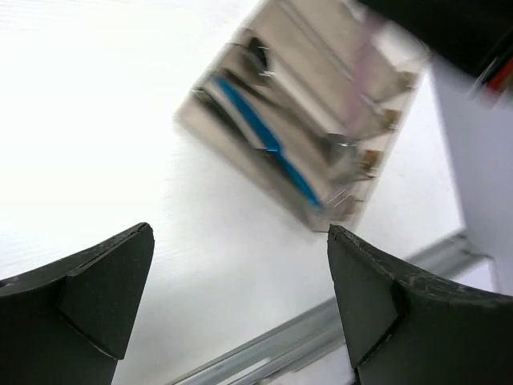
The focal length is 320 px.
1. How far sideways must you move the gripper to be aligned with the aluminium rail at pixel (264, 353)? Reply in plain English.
Measured left/right from the fingertips, the aluminium rail at pixel (264, 353) sits 2 centimeters right.
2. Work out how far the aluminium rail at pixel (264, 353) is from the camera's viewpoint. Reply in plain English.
In camera coordinates, the aluminium rail at pixel (264, 353) has a depth of 36 centimeters.
